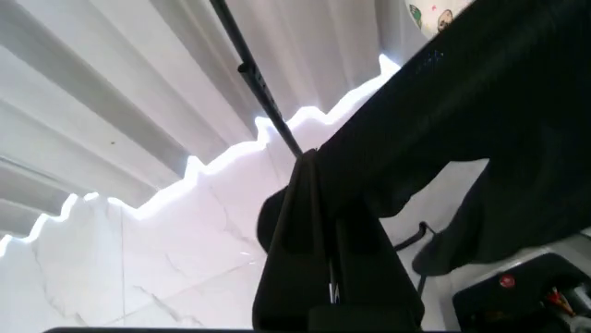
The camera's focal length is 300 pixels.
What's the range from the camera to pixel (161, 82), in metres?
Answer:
approx. 1.100 m
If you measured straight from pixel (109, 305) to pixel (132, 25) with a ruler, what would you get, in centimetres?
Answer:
approx. 114.5 cm
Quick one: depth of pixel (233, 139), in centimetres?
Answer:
approx. 146.7 cm
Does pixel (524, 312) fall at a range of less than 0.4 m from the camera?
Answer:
no
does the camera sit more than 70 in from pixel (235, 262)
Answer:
no
